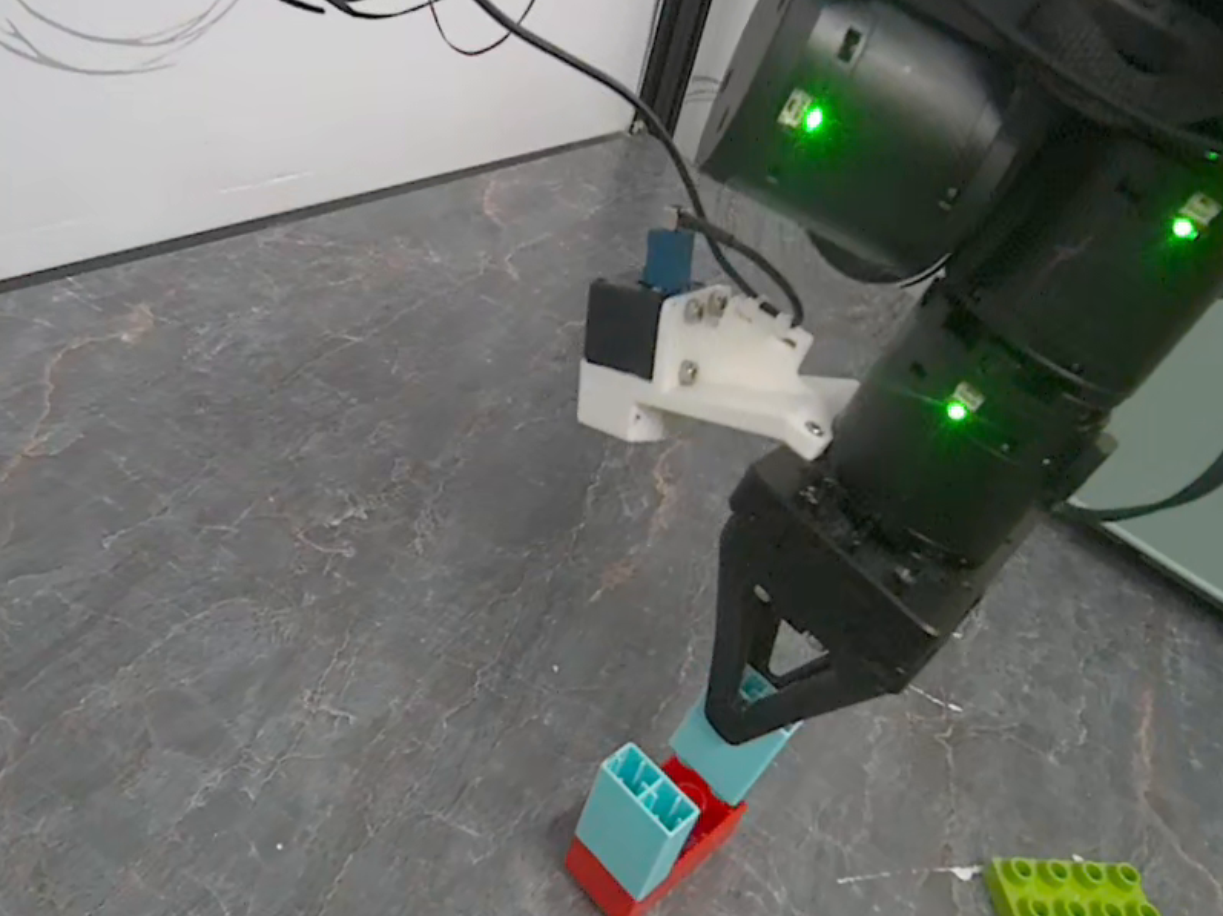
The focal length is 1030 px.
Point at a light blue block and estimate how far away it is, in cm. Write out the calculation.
Position in the image: (639, 820)
Edges: (593, 780), (675, 861)
Apparent size = sqrt((675 - 593)^2 + (861 - 780)^2) = 115 px
Physical size: about 3.5 cm
Depth = focal length * physical size / apparent size = 1030 * 3.5 / 115 = 31.3 cm
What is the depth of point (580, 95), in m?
0.850
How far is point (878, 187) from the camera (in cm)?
23.0
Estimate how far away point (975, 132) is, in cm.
22.3
